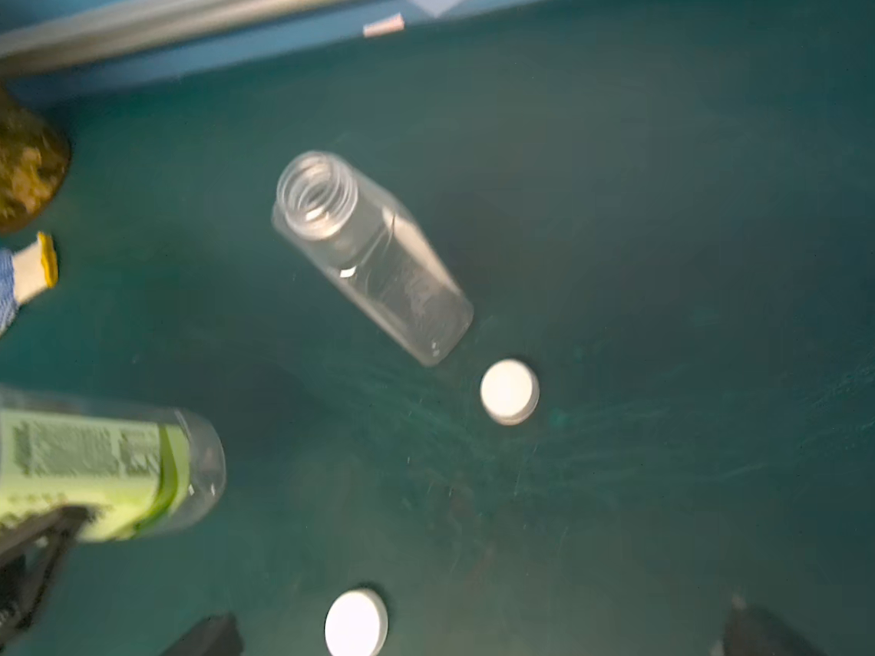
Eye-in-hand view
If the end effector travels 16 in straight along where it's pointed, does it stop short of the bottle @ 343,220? No
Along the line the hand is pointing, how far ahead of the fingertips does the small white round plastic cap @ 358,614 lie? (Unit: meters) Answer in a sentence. The forward offset of the small white round plastic cap @ 358,614 from the gripper's fingertips along the tool axis is 0.175 m.
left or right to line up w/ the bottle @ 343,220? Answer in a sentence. With respect to the fingers, the bottle @ 343,220 is located on the left.
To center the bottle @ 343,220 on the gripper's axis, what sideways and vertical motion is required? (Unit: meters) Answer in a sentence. Aligning the claw with the bottle @ 343,220 in the tool frame takes 0.077 m to the left and 0.024 m up.
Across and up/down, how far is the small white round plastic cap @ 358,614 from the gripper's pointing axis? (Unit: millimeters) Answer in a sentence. To line the gripper up with the small white round plastic cap @ 358,614 in its own frame, it should move 85 mm to the left and 214 mm down.
